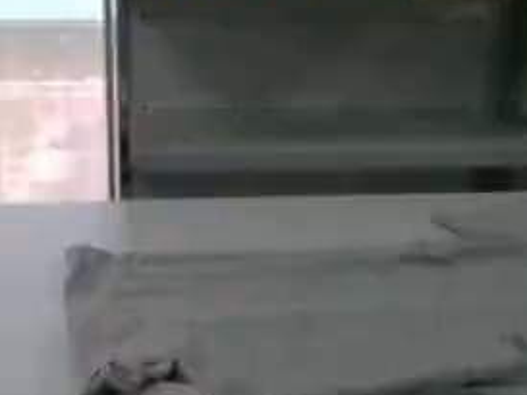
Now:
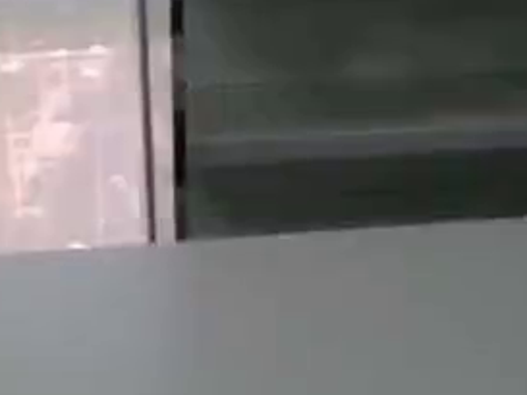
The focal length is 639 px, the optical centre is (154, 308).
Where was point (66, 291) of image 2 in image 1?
[7, 224]
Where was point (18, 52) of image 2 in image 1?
[3, 75]
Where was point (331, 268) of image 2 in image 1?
[189, 218]
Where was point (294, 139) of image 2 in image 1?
[223, 153]
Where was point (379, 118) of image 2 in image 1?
[298, 140]
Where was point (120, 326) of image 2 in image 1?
[38, 241]
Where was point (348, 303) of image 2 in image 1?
[190, 234]
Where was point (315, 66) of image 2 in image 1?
[256, 97]
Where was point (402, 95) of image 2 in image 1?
[325, 123]
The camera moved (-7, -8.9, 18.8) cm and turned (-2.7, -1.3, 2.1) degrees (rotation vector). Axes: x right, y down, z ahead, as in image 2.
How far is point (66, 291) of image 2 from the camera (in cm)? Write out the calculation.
Same point in image 1: (7, 224)
Lens distortion: small
Without the rotation = (7, 224) rotated by (2.7, 1.3, -2.1) degrees = (18, 199)
Parallax in y = 199 - 291 = -92 px
Pixels from centre = 199 - 308 = -109 px
Depth = (focal length * move down - pixels from centre * move ahead) / parallax = (639 * (-8.9) - (-109) * 18.8) / (-92) = (-5687.1 - (-2049.2)) / (-92) = -3637.9 / (-92) = 39.5 cm
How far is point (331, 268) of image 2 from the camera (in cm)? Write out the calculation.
Same point in image 1: (189, 218)
Lens distortion: small
Without the rotation = (189, 218) rotated by (2.7, 1.3, -2.1) degrees = (200, 185)
Parallax in x = 200 - 331 = -131 px
Pixels from centre = 200 - 154 = 46 px
Depth = (focal length * move right - pixels from centre * move ahead) / parallax = (639 * (-7) - 46 * 18.8) / (-131) = (-4473 - 864.8) / (-131) = -5337.8 / (-131) = 40.7 cm
